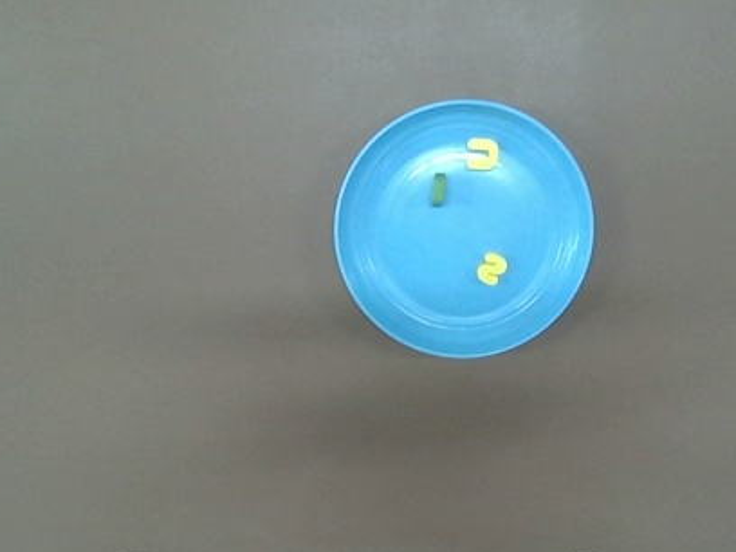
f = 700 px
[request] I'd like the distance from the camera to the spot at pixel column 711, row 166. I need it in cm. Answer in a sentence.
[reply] The spot at pixel column 711, row 166 sits 52.9 centimeters from the camera.
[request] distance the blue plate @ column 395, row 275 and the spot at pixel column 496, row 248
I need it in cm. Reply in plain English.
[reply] Straight-line distance, the blue plate @ column 395, row 275 to the spot at pixel column 496, row 248: 8.3 centimeters.
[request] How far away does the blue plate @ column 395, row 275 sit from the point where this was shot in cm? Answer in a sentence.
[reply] The distance between the lens and the blue plate @ column 395, row 275 is 56.3 centimeters.
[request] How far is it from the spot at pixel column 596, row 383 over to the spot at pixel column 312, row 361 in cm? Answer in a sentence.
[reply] The Euclidean distance from the spot at pixel column 596, row 383 to the spot at pixel column 312, row 361 measures 23.7 centimeters.
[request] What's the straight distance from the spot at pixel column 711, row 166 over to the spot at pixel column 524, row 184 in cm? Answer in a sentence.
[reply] distance from the spot at pixel column 711, row 166 to the spot at pixel column 524, row 184 is roughly 14.6 centimeters
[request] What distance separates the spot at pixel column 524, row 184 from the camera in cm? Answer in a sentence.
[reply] The depth of the spot at pixel column 524, row 184 is 54.2 centimeters.
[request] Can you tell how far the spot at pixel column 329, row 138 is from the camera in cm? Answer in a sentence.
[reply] The z-distance from the camera to the spot at pixel column 329, row 138 is 55.7 centimeters.
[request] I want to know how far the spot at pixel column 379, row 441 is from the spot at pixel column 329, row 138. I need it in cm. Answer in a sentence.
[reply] The direct distance between the spot at pixel column 379, row 441 and the spot at pixel column 329, row 138 works out to 25.6 centimeters.
